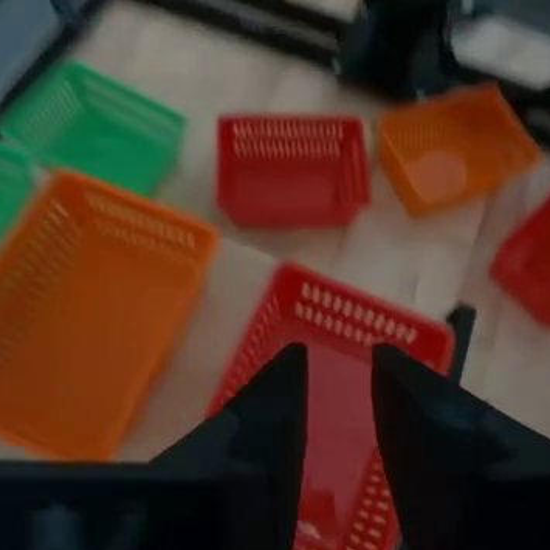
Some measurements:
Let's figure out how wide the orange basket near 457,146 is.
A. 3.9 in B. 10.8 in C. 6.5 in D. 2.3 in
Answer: C. 6.5 in
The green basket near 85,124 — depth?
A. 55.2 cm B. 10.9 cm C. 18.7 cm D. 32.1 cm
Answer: A. 55.2 cm
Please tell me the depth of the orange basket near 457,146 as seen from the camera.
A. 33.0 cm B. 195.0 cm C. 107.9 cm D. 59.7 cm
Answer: D. 59.7 cm
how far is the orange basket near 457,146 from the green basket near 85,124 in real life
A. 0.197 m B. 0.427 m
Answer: B. 0.427 m
